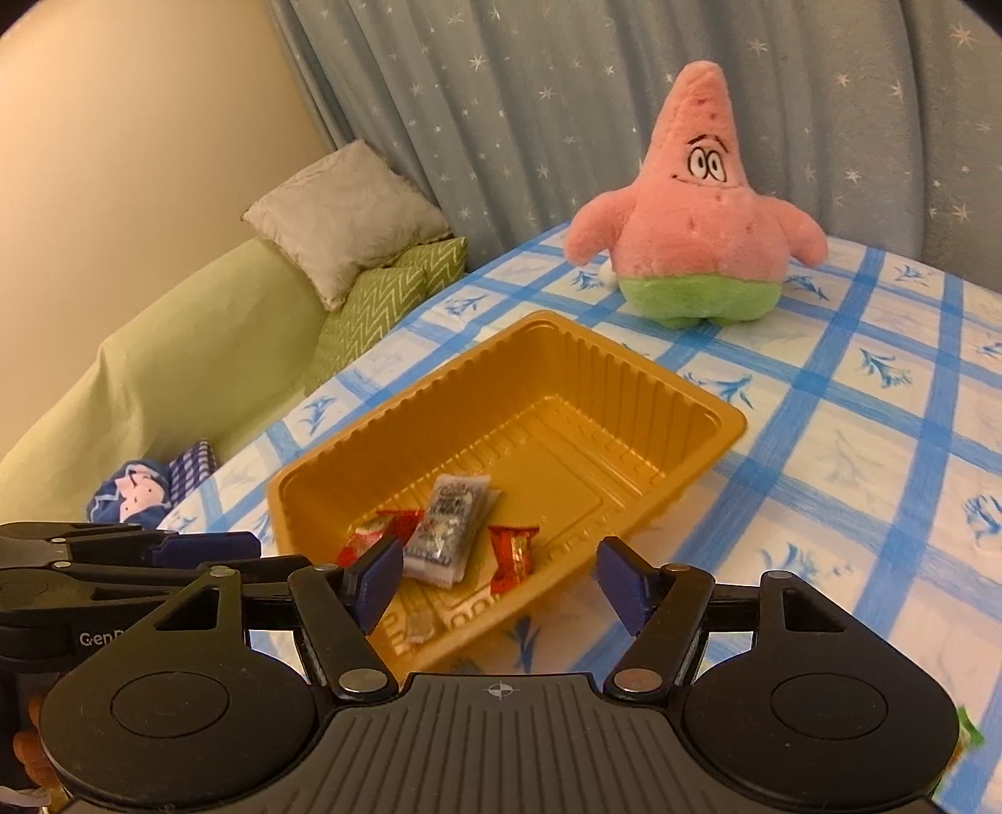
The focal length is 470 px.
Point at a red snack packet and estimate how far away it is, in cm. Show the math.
Location: (391, 521)
Edges: (344, 545), (422, 515)
Span in the image = sqrt((422 - 344)^2 + (545 - 515)^2) = 84 px
Physical span: about 5.8 cm
Distance from the camera = focal length * physical span / span in the image = 470 * 5.8 / 84 = 32.5 cm
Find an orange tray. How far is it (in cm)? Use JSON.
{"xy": [589, 436], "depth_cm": 35.4}
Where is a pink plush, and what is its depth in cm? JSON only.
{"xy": [690, 213], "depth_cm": 32.0}
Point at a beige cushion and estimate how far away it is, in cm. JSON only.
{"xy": [346, 213], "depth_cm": 108.3}
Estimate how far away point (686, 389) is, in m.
0.27
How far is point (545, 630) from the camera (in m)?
0.25
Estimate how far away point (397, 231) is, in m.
1.13
